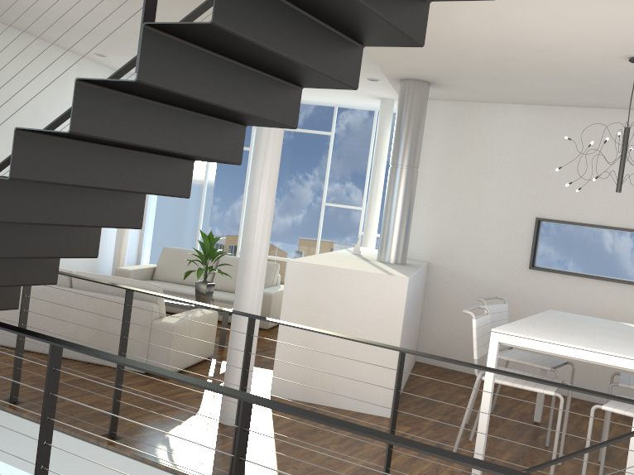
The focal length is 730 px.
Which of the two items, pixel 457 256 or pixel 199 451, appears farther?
pixel 457 256

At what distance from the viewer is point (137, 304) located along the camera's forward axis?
4.65 metres

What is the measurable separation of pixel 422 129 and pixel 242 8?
11.3ft

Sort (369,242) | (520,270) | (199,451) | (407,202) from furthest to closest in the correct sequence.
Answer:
(369,242) → (520,270) → (407,202) → (199,451)

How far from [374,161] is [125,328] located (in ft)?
15.7

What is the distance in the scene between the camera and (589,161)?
5.56 meters

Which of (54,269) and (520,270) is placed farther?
(520,270)

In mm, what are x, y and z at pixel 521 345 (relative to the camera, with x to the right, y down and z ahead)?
(947, 501, 3412)

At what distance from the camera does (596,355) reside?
3.25 metres

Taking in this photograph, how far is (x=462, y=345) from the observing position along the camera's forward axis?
6.00 meters

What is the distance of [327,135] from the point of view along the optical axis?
29.4 ft

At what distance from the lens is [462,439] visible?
13.6ft

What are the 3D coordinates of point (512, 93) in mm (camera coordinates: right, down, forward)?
(1438, -1061, 5374)

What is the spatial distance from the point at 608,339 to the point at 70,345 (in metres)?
2.63

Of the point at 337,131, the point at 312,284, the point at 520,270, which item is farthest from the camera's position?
the point at 337,131

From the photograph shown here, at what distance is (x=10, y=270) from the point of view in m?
3.29

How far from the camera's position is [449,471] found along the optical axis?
3.59 metres

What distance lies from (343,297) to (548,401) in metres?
1.95

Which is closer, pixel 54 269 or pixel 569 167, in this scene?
pixel 54 269

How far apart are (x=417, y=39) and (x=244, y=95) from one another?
647 millimetres

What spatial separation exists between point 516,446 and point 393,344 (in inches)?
35.0

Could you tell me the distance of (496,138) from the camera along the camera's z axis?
590 centimetres

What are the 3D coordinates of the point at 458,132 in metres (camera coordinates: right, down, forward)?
(1.17, -0.87, 6.05)
